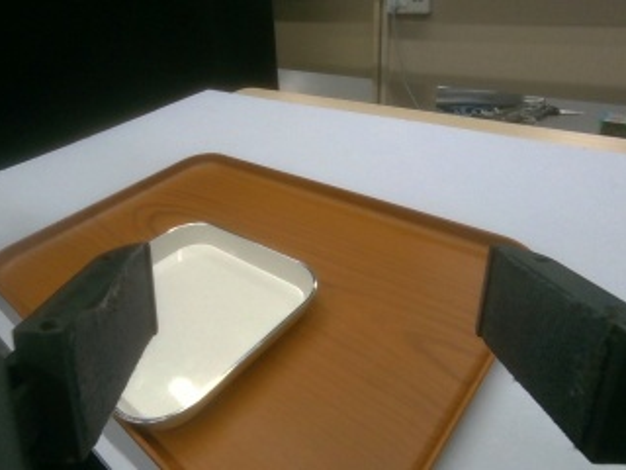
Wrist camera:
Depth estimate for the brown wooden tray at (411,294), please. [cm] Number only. 30.3
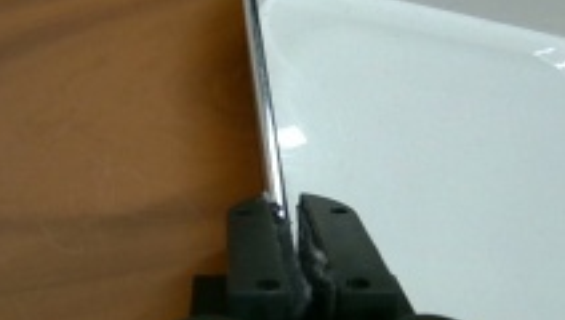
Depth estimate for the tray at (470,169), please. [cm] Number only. 14.9
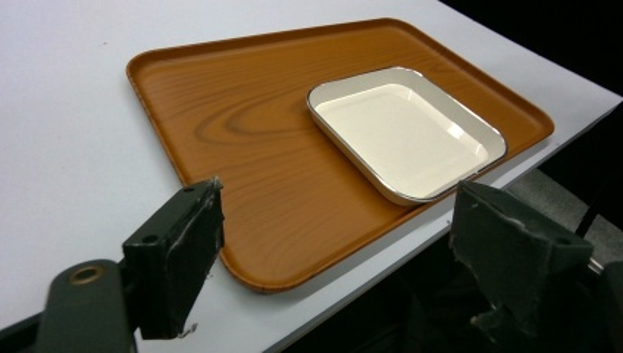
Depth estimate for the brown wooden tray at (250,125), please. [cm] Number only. 27.8
